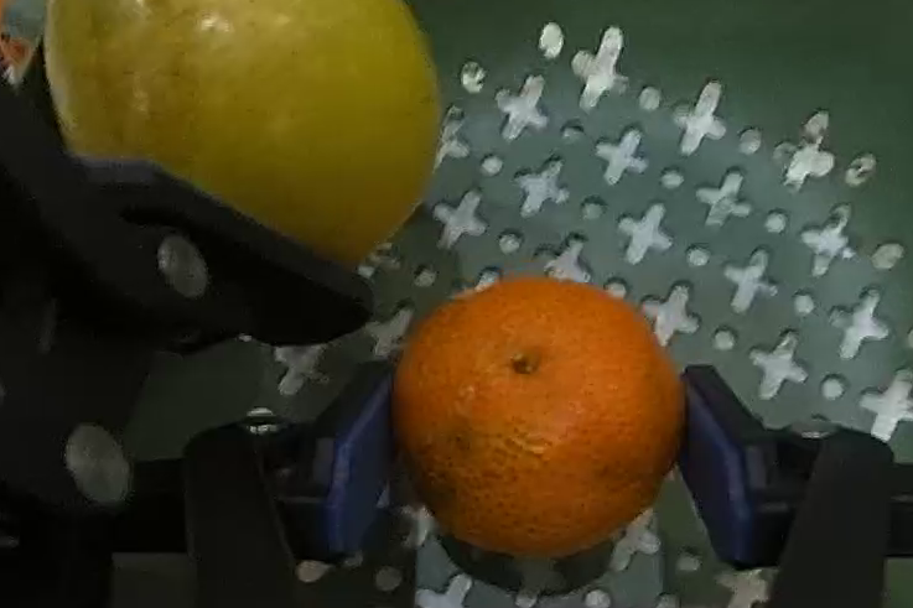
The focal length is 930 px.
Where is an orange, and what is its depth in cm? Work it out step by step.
Position in the image: (537, 395)
Endpoints: (410, 472), (668, 359)
Size in the image = √((668 - 410)² + (472 - 359)²) = 282 px
Physical size ≈ 3.9 cm
Depth = focal length × physical size / size in the image = 930 × 3.9 / 282 = 12.9 cm
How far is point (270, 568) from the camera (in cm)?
6.8
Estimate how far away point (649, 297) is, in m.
0.204
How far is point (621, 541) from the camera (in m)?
0.180
